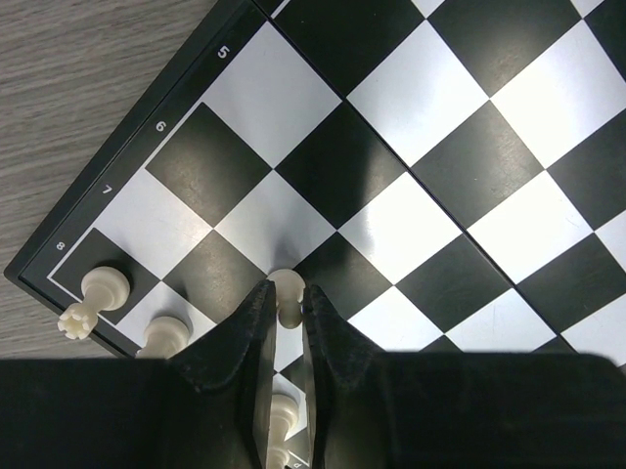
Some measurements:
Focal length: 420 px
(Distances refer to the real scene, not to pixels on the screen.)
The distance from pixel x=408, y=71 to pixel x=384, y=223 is 5.0 centimetres.
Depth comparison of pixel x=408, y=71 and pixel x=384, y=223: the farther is pixel x=384, y=223.
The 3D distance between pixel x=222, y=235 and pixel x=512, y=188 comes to 10.2 centimetres.
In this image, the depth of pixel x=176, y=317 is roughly 16.8 centimetres.
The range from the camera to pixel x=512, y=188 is 14.6 centimetres.
